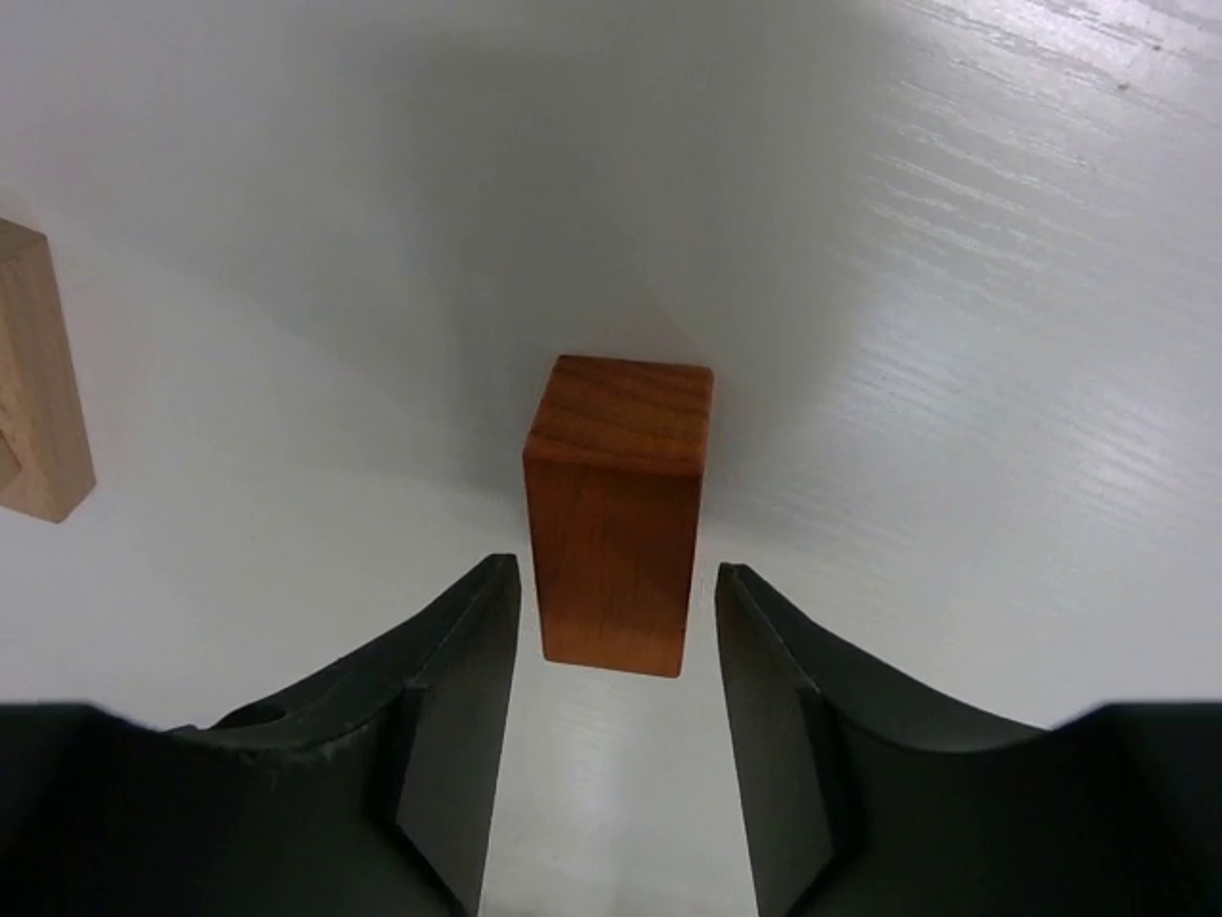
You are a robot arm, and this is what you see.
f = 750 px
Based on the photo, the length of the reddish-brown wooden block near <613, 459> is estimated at 6.2 cm.
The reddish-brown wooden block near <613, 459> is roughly 2.8 cm across.
